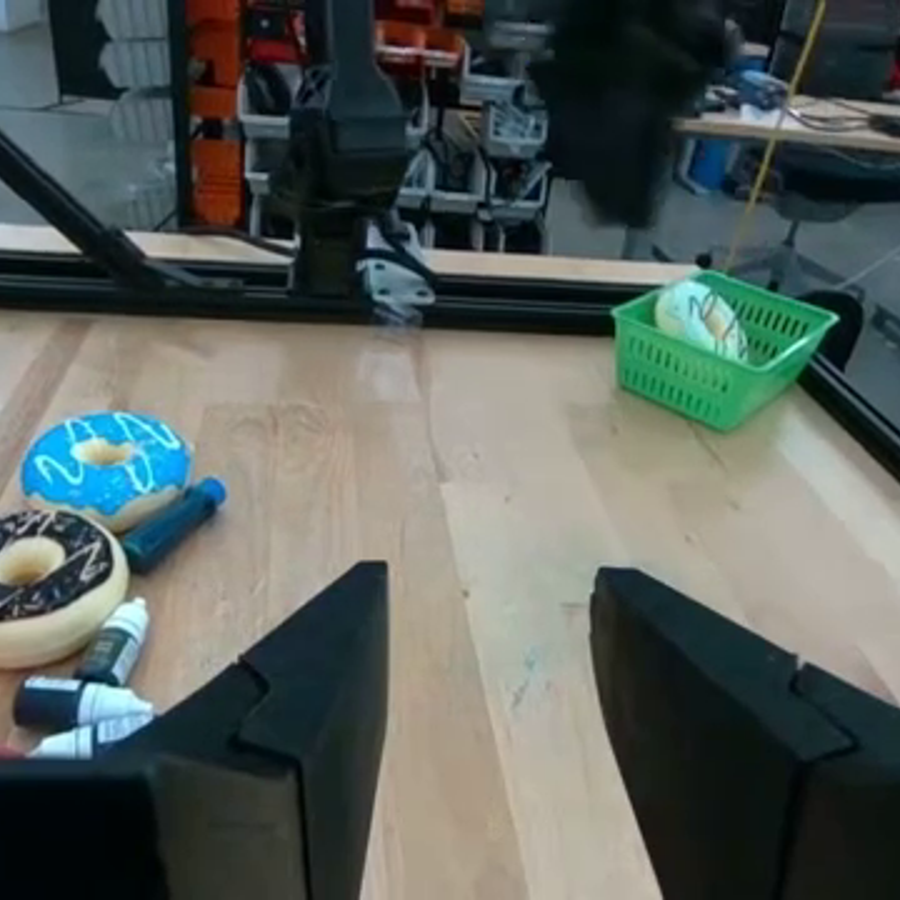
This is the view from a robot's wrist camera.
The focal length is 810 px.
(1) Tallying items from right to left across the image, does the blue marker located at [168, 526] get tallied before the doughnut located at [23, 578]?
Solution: Yes
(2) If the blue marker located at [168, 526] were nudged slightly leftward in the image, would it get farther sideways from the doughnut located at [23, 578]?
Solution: No
